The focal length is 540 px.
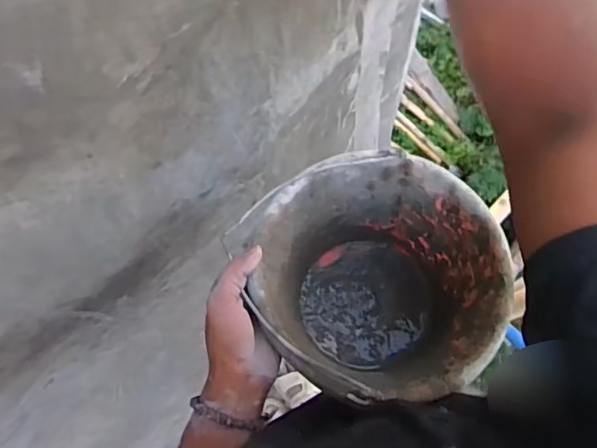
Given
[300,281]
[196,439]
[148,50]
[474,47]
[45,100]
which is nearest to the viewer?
[474,47]

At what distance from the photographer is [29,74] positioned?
0.333m

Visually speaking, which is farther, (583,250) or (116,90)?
(116,90)

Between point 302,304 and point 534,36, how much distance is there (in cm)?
42.0

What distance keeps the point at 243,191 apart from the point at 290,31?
0.220m

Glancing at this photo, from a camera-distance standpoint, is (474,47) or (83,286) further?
(83,286)

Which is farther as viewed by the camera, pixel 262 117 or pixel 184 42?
pixel 262 117

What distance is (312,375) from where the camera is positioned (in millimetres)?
468

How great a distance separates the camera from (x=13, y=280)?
0.446 meters

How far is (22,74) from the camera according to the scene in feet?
1.082

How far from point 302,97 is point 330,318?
261mm

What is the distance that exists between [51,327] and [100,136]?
0.759 ft

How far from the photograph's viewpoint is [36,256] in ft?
1.477

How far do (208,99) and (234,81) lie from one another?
0.031 metres

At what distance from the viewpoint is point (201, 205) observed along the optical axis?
2.009 feet

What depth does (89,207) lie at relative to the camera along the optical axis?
1.526 ft

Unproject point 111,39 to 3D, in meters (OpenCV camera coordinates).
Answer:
(-0.121, -0.120, 0.359)

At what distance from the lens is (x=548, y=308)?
28.9 centimetres

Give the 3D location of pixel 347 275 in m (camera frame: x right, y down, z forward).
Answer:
(0.060, 0.063, 0.657)

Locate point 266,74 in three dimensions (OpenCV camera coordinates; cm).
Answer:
(-3.1, -14.6, 52.9)

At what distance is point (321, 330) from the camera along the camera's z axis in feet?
2.074

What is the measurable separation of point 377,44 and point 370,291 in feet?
1.051

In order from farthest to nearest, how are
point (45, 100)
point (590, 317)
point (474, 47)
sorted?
point (45, 100)
point (474, 47)
point (590, 317)
